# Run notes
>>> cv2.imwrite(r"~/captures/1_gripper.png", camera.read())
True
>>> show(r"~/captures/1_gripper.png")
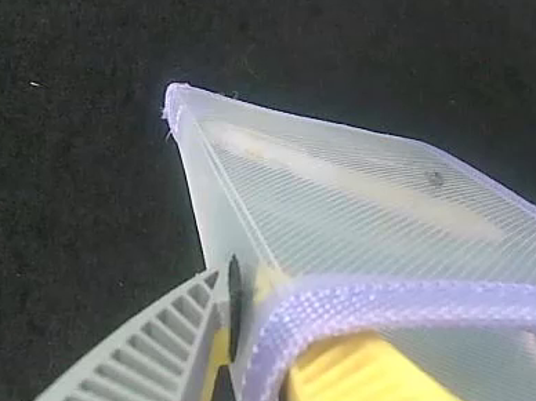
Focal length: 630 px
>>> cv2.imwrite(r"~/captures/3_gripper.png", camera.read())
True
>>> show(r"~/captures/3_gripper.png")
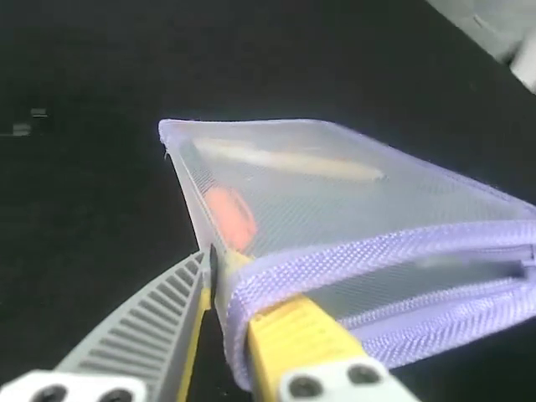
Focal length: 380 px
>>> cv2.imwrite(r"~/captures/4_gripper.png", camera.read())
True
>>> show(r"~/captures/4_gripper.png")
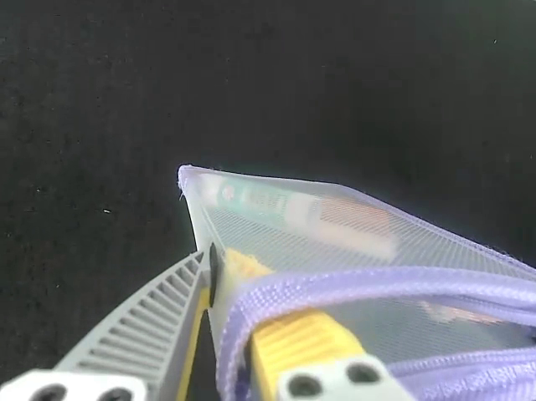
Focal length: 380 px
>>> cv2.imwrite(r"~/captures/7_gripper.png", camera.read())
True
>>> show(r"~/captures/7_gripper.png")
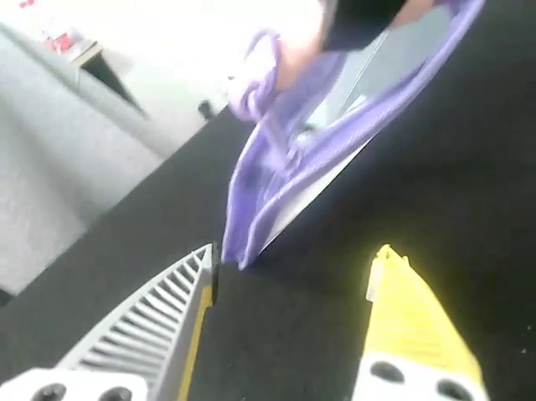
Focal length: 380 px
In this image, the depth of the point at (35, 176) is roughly fifty-seven centimetres.
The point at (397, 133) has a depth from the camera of thirty-nine centimetres.
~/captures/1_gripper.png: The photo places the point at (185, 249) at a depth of twenty-nine centimetres.
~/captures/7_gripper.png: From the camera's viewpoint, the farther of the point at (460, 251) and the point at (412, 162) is the point at (412, 162).
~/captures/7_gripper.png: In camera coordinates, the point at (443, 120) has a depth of thirty-seven centimetres.
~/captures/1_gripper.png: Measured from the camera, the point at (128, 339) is eleven centimetres away.
